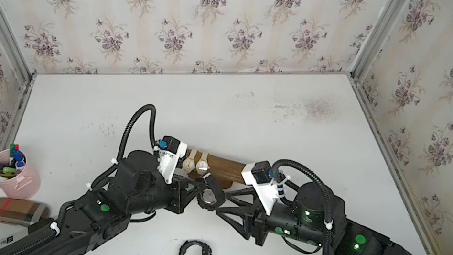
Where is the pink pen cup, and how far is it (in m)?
(10, 168), 0.842 m
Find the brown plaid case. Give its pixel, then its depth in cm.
(14, 211), 86.6 cm
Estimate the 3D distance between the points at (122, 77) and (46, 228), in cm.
77.5
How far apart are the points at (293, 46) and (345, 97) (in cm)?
24.2
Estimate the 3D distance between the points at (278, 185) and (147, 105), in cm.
26.9
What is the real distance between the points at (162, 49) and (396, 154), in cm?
80.9
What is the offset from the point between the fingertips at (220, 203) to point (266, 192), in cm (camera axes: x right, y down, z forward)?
7.5, -4.0, -7.9
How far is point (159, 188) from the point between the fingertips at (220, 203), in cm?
12.8
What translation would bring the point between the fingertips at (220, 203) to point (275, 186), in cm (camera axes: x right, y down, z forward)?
8.8, -5.2, -8.4
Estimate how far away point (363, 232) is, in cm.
56.8
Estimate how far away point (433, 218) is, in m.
0.93
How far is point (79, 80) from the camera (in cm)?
123.1
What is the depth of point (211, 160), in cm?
90.6
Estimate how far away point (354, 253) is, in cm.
54.6
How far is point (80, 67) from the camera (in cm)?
122.9
